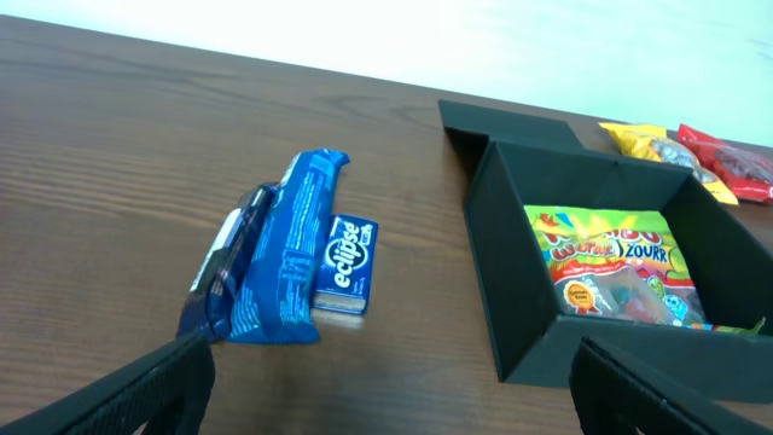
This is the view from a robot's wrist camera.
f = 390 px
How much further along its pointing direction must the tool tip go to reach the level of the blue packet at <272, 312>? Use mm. 114mm
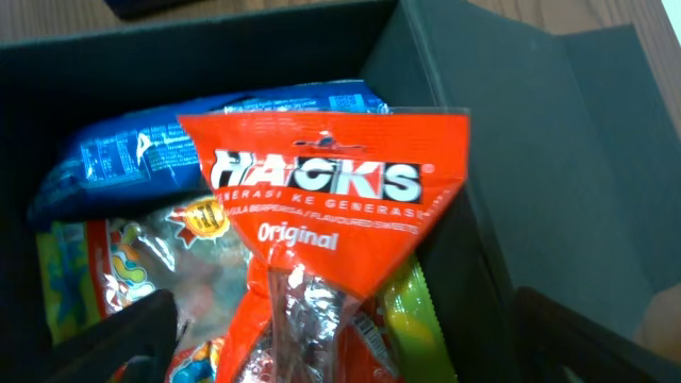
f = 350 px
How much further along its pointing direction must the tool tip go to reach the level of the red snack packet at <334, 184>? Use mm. 56mm
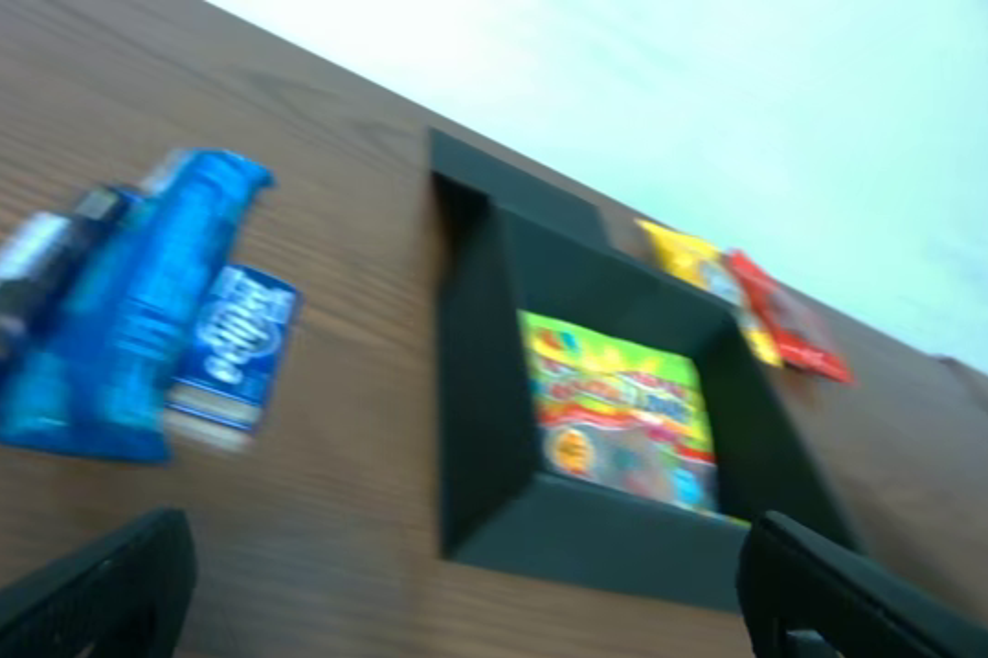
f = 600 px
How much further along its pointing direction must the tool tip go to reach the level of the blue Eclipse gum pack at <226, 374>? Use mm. 145mm
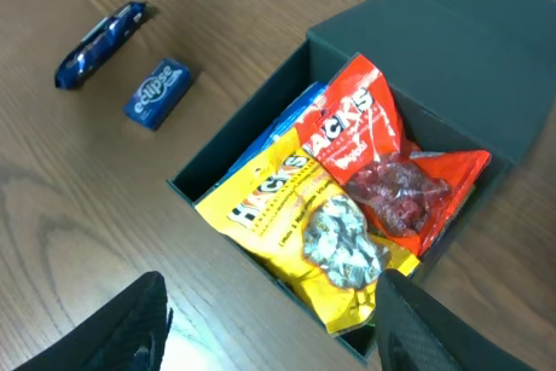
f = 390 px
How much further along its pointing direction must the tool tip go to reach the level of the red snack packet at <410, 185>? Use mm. 202mm
